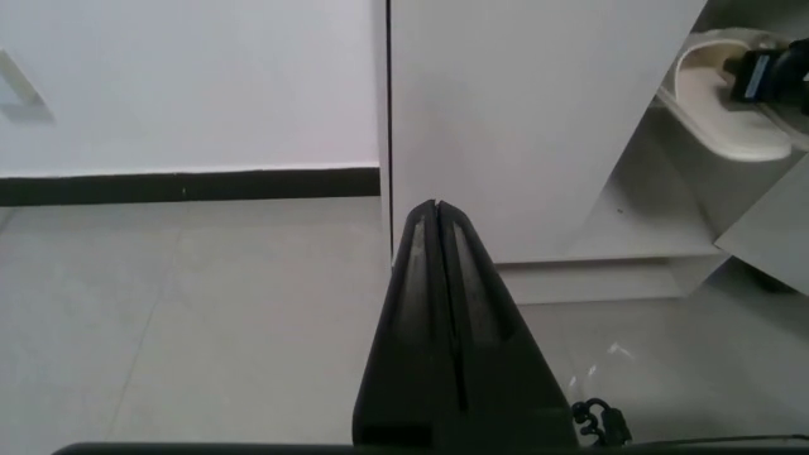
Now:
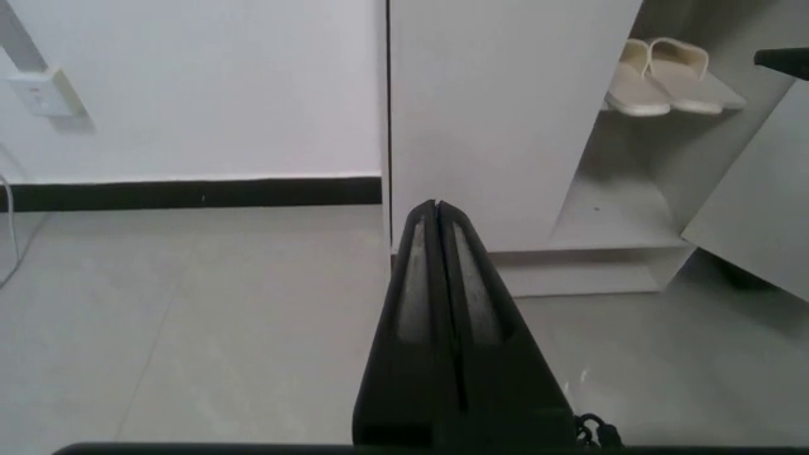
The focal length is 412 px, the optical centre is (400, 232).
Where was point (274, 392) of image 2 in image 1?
[266, 415]
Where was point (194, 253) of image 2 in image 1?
[175, 255]
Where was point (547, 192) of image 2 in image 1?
[573, 204]
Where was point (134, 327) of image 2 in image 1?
[112, 341]
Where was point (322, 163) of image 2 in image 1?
[315, 153]
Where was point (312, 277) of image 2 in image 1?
[306, 282]
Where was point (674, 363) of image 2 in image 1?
[698, 379]
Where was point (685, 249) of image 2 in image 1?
[718, 257]
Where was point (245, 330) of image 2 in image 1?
[234, 344]
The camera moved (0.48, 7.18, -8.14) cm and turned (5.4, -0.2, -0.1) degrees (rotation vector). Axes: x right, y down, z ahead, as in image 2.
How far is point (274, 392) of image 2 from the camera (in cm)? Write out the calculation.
Match in image 1: (266, 415)
Lens distortion: small
Without the rotation = (266, 415) rotated by (-5.4, 0.2, 0.1) degrees = (261, 463)
Shift in y = 463 - 392 = 71 px
Pixels from centre = 463 - 232 = 231 px
Depth = (focal length * move down - pixels from centre * move ahead) / shift = (412 * 7.18 - 231 * (-8.14)) / 71 = (2958.16 - (-1880.34)) / 71 = 4838.5 / 71 = 68.1 cm
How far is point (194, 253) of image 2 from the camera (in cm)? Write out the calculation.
Match in image 1: (175, 255)
Lens distortion: small
Without the rotation = (175, 255) rotated by (-5.4, 0.2, 0.1) degrees = (175, 294)
Shift in y = 294 - 253 = 41 px
Pixels from centre = 294 - 232 = 62 px
Depth = (focal length * move down - pixels from centre * move ahead) / shift = (412 * 7.18 - 62 * (-8.14)) / 41 = (2958.16 - (-504.68)) / 41 = 3462.84 / 41 = 84.5 cm
